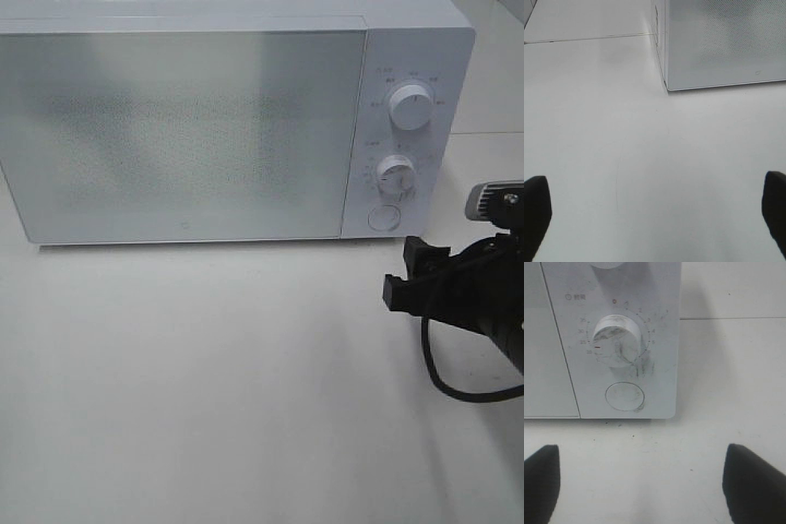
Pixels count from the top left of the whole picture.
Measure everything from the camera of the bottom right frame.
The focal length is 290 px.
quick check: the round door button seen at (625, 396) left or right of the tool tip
My answer: left.
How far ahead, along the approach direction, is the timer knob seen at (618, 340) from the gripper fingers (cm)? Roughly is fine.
Close to 11 cm.
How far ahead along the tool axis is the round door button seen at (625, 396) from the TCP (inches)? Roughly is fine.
Roughly 6 in ahead of the tips.
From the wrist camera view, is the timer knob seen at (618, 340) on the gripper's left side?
Yes.
